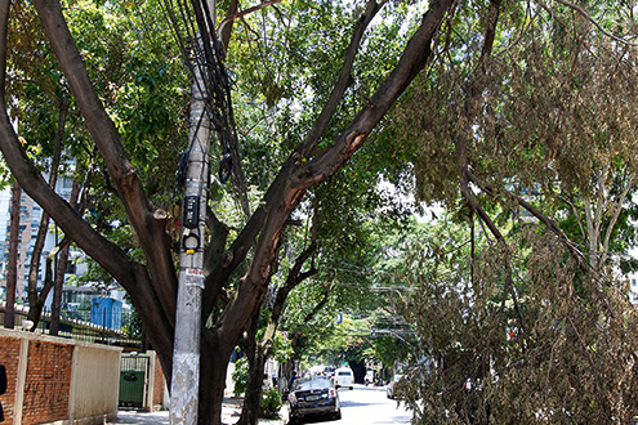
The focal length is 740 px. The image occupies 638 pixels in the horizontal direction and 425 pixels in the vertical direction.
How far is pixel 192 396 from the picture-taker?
8.49 metres

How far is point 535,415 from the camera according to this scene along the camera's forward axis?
26.2 ft

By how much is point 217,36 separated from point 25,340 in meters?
6.58

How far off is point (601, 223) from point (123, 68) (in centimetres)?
1428

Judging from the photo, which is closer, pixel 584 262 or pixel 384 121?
pixel 584 262

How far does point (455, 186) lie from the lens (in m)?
10.8

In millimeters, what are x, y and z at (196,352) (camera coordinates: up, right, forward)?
(-1632, -1425, 8649)

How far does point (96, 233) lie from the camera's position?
9.50 meters

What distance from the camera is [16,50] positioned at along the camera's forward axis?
42.7 feet

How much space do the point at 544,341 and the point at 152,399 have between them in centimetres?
1954

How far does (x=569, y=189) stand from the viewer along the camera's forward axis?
10.1 m

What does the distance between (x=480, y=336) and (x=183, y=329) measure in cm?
359

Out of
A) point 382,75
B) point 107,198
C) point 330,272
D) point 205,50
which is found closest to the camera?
point 205,50

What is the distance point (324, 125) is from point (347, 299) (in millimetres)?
24795

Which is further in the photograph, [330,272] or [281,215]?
[330,272]

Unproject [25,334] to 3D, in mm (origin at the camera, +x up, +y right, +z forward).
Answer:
(-2056, -4948, 12590)

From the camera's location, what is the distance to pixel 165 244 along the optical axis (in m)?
9.15

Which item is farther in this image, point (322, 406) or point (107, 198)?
point (322, 406)

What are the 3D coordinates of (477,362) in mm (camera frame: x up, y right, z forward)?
(-1836, 1940, 8975)

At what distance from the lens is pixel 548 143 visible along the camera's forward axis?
9.62 m

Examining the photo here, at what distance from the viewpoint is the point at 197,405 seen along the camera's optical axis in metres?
8.90

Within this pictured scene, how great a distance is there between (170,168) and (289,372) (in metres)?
35.8

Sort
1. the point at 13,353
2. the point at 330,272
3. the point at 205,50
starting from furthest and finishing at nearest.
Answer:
the point at 330,272 → the point at 13,353 → the point at 205,50
